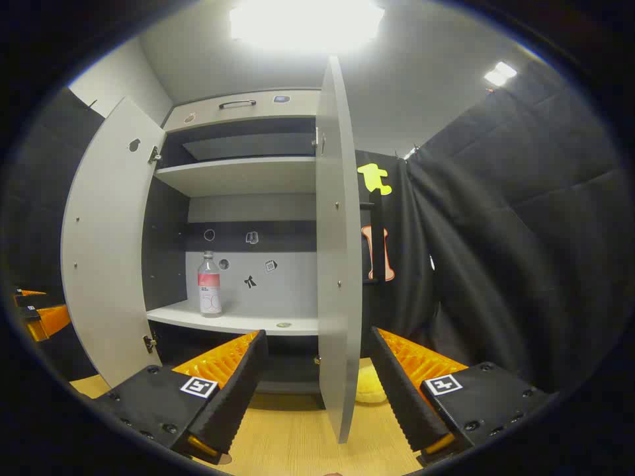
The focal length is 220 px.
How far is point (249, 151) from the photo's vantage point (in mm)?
682

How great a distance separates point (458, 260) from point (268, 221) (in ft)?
2.961

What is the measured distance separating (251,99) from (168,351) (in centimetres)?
96.4

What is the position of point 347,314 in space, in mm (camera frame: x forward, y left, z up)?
(203, -31, -89)

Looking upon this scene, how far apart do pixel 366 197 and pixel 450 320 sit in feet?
2.924

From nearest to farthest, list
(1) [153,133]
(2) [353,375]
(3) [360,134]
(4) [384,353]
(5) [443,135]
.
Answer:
(4) [384,353]
(2) [353,375]
(1) [153,133]
(5) [443,135]
(3) [360,134]

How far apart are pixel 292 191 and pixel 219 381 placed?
715 mm

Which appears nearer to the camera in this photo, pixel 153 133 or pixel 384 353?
pixel 384 353

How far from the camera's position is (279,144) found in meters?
0.659

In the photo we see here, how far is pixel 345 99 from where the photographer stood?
24.0 centimetres

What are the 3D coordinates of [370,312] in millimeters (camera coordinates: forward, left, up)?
(950, -260, -409)

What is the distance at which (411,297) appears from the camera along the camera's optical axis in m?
1.001

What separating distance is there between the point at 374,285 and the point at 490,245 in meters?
0.591

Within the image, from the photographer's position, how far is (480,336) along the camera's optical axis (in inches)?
25.77

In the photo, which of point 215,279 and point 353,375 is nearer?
point 353,375

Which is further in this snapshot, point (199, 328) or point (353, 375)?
point (199, 328)

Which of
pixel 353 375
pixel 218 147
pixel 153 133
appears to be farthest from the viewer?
pixel 218 147

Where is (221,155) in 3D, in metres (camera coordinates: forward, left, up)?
(0.685, 0.361, 0.357)

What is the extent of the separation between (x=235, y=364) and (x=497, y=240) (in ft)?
3.228

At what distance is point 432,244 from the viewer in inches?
41.17

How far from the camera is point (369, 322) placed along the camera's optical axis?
945mm

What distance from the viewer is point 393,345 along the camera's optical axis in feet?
0.369

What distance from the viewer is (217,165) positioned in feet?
1.580
